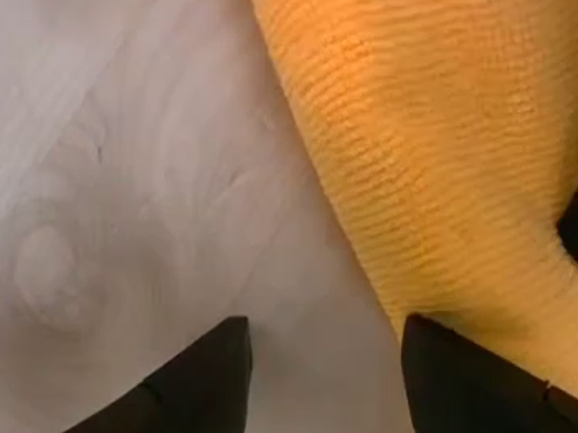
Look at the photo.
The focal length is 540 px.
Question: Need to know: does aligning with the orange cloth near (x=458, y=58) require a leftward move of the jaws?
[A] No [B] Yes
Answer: A

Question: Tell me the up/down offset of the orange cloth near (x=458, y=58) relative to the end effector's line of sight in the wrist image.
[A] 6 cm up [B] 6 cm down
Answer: A

